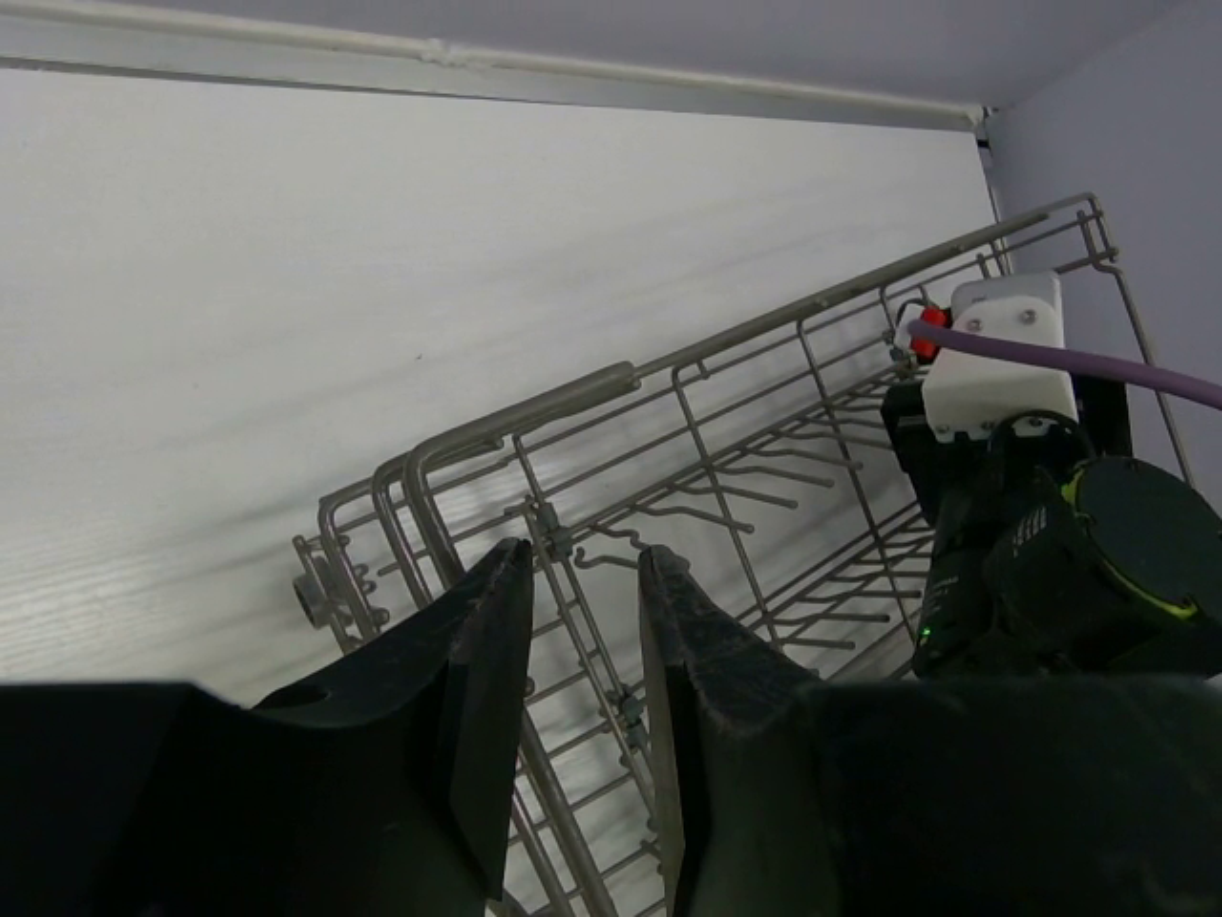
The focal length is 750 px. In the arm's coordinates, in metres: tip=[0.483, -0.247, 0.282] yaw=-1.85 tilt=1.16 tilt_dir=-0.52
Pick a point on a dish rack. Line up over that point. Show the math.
Dish rack: at (736, 449)
Going straight down, the gripper lands at: (359, 595)
Gap right in the image ≈ 0.231 m
Gap up in the image ≈ 0.098 m
Image right, in the arm's axes = (cos(yaw), sin(yaw)) = (cos(-1.85), sin(-1.85)) = (-0.276, -0.961)
Image up, in the arm's axes = (-sin(yaw), cos(yaw)) = (0.961, -0.276)
Move = gap right * image right + gap up * image up = 0.231 * (-0.276, -0.961) + 0.098 * (0.961, -0.276) = (0.030, -0.249) m
Target = tip + move = (0.483, -0.247) + (0.030, -0.249) = (0.513, -0.496) m
Distance to move = sqrt(0.030^2 + (-0.249)^2) = 0.251 m
Lined up before moving (within 0.02 m)? 0.251 >= 0.02, so no
